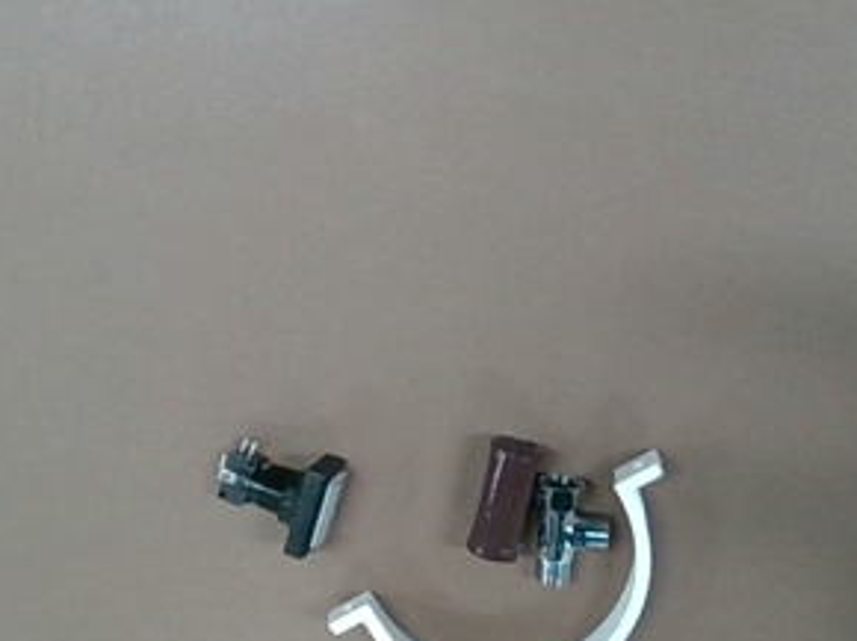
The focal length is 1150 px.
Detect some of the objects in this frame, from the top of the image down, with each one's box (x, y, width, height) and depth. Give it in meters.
- dark brown cylinder: [467, 434, 80, 127], 0.595 m
- black metal connector: [219, 437, 130, 121], 0.599 m
- silver metal fitting: [535, 473, 77, 115], 0.599 m

